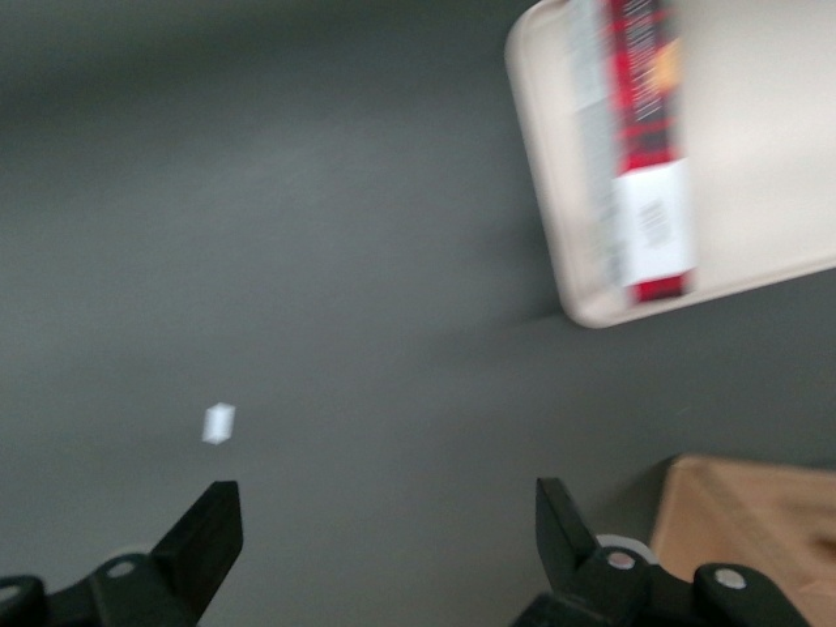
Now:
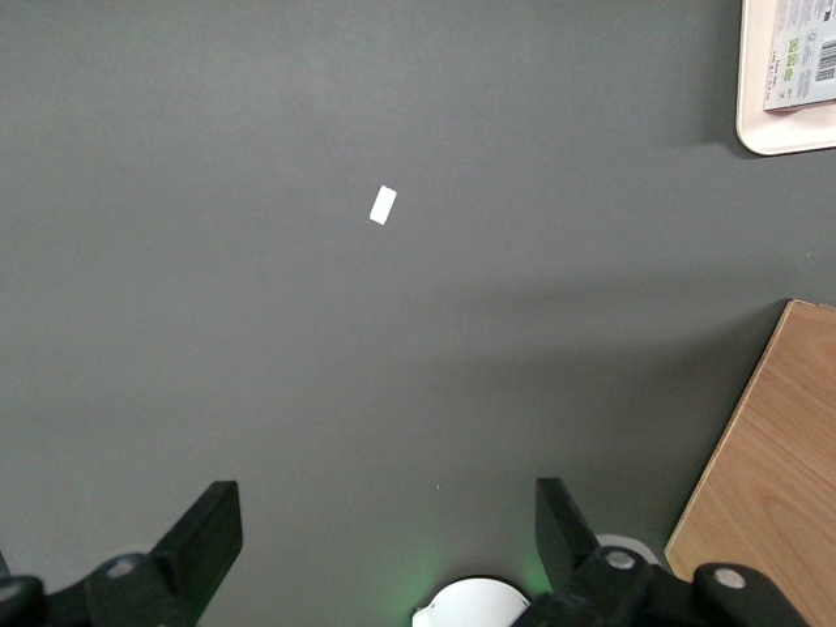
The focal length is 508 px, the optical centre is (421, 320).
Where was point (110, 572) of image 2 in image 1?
on the gripper
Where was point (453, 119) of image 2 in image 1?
[271, 332]
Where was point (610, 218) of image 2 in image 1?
[460, 404]
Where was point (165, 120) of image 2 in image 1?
out of view
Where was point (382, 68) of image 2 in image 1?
[186, 295]
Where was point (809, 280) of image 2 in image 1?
[689, 434]
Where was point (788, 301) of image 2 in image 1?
[674, 456]
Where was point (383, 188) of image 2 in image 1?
[221, 404]
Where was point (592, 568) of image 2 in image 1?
on the gripper
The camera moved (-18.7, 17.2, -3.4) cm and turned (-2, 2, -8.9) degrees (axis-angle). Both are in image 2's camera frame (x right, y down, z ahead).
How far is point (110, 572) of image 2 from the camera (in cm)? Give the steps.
Match in image 1: it moves with the camera, so can't triangulate
Depth by eye ≈ 10.1 cm
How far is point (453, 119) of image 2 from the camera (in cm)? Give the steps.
Match in image 1: (271, 332)
Lens distortion: small
With the camera's turn undone = (271, 332) rotated by (2, -2, 8.9) degrees = (253, 289)
Parallax in x = 253 - 453 = -200 px
Pixels from centre = 253 - 421 = -168 px
Depth = (focal length * move right - pixels from centre * move ahead) / parallax = (508 * (-18.7) - (-168) * (-3.4)) / (-200) = (-9499.6 - 571.2) / (-200) = -10070.8 / (-200) = 50.4 cm
